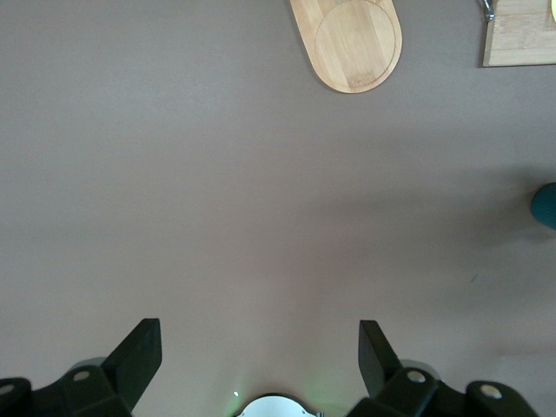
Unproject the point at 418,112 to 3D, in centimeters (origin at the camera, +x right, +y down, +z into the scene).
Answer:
(21.9, -15.9, 53.3)

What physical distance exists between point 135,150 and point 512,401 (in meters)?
0.576

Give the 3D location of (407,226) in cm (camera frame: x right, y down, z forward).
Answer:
(22.0, 2.4, 58.7)

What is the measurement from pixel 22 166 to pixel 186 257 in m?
0.315

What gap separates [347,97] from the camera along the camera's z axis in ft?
1.732

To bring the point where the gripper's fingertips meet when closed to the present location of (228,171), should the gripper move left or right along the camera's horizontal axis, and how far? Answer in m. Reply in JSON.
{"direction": "left", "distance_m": 0.078}

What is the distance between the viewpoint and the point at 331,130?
1.781 ft

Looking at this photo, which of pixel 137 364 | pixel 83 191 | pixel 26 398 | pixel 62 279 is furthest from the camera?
pixel 62 279

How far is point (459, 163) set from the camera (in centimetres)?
55.5

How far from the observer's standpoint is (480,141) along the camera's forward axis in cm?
54.4

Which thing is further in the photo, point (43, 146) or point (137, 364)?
point (43, 146)

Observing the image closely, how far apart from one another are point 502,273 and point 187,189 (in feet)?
1.920

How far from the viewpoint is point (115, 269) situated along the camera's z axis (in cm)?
62.0

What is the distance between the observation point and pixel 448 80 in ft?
1.701

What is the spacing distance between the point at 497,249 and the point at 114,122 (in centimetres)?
69.3

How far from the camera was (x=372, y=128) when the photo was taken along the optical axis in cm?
54.1

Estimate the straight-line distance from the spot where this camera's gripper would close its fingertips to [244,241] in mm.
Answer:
438

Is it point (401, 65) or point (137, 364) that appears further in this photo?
point (401, 65)

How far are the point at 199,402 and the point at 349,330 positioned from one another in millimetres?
356

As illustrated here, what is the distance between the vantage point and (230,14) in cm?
49.7

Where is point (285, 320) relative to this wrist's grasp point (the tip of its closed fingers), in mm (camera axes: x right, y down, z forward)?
(19, 144, 480)

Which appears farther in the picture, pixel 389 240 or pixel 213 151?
pixel 389 240

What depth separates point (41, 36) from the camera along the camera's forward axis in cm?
50.9

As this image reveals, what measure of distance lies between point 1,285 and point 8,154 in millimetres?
256

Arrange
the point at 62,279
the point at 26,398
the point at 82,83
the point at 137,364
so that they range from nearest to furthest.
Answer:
the point at 26,398 < the point at 137,364 < the point at 82,83 < the point at 62,279

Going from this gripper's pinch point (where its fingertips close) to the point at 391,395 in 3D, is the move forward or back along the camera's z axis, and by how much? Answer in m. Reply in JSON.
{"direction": "back", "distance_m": 0.068}

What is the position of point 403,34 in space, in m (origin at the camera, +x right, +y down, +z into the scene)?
(0.184, -0.267, 0.501)
